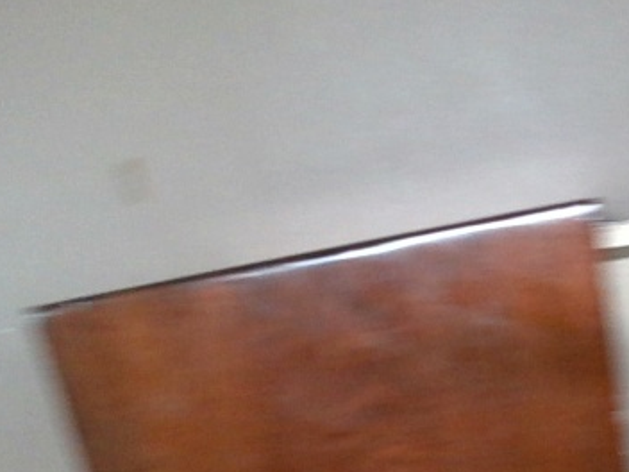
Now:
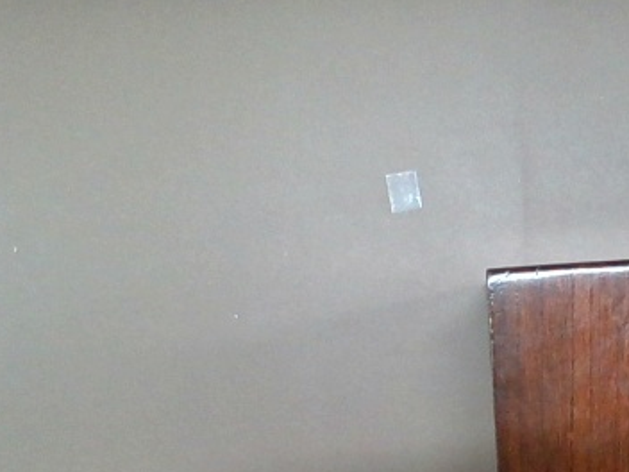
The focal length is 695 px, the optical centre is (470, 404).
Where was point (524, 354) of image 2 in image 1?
[90, 392]
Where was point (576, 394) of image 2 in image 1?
[149, 431]
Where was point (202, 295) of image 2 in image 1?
out of view
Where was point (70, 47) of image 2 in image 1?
out of view
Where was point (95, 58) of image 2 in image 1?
out of view
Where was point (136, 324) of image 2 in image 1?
out of view
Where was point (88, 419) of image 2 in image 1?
out of view
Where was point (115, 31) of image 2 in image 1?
out of view
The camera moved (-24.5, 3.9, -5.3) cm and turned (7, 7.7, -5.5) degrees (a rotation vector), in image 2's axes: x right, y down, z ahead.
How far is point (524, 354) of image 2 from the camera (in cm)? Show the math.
In image 1: (90, 392)
Lens distortion: small
Corrected for the turn = (90, 392) rotated by (-7, -7.7, 5.5) degrees = (-44, 435)
Parallax in x = -44 - 524 = -568 px
Pixels from centre = -44 - 470 = -514 px
Depth = (focal length * move right - pixels from centre * move ahead) / parallax = (695 * (-24.5) - (-514) * (-5.3)) / (-568) = (-17027.5 - 2724.2) / (-568) = -19751.7 / (-568) = 34.8 cm
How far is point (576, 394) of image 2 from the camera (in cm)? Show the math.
In image 1: (149, 431)
Lens distortion: small
Corrected for the turn = (149, 431) rotated by (-7, -7.7, 5.5) degrees = (18, 484)
Parallax in x = 18 - 576 = -558 px
Pixels from centre = 18 - 470 = -452 px
Depth = (focal length * move right - pixels from centre * move ahead) / parallax = (695 * (-24.5) - (-452) * (-5.3)) / (-558) = (-17027.5 - 2395.6) / (-558) = -19423.1 / (-558) = 34.8 cm
